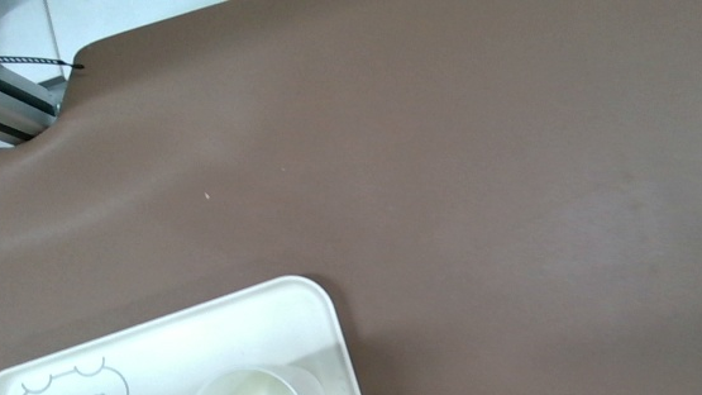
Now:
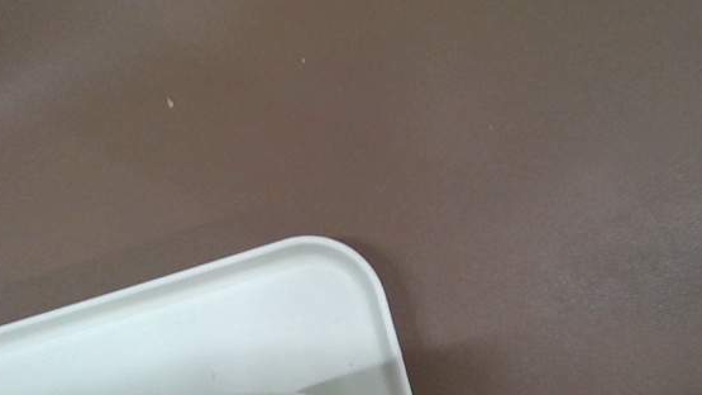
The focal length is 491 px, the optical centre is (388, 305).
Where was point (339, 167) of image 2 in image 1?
[306, 233]
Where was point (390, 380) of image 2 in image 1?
[338, 353]
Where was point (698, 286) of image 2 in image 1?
[505, 295]
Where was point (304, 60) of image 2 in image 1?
[282, 169]
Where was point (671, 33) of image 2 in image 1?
[489, 150]
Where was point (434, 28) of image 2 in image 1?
[356, 149]
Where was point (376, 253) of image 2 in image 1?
[329, 282]
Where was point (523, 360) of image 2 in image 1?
[411, 338]
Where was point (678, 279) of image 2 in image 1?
[494, 291]
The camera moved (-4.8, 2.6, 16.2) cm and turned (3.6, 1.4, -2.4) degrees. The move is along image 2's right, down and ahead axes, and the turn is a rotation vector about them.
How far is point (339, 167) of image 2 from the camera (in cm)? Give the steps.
In image 1: (306, 233)
Lens distortion: small
Corrected for the turn = (306, 233) rotated by (-3.6, -1.4, 2.4) degrees = (297, 260)
Parallax in y = 260 - 167 = 93 px
Pixels from centre = 260 - 305 = -45 px
Depth = (focal length · move down - pixels from centre · move ahead) / parallax = (491 · 2.6 - (-45) · 16.2) / 93 = (1276.6 - (-729)) / 93 = 2005.6 / 93 = 21.6 cm
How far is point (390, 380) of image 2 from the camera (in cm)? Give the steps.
In image 1: (338, 353)
Lens distortion: small
Corrected for the turn = (338, 353) rotated by (-3.6, -1.4, 2.4) degrees = (323, 382)
Parallax in x = 323 - 390 = -67 px
Pixels from centre = 323 - 388 = -65 px
Depth = (focal length · move right - pixels from centre · move ahead) / parallax = (491 · (-4.8) - (-65) · 16.2) / (-67) = (-2356.8 - (-1053)) / (-67) = -1303.8 / (-67) = 19.5 cm
